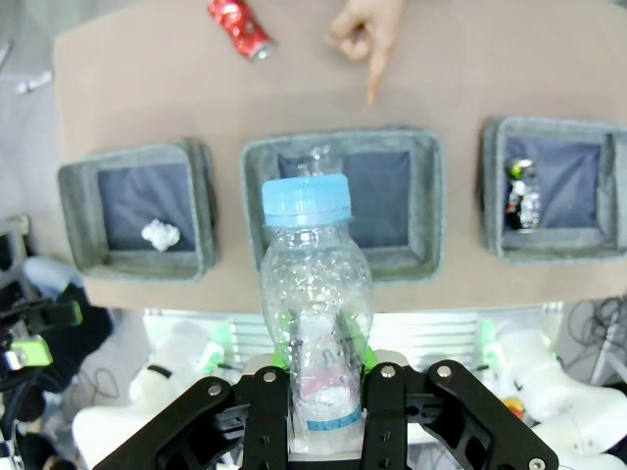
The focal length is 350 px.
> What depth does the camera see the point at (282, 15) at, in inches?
19.3 in
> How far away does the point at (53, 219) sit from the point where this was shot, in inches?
65.1 in
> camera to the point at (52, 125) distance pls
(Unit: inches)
58.6 in
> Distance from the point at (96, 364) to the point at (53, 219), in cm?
96.7 cm
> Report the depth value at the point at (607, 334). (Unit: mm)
1489 mm
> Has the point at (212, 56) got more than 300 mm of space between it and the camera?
yes
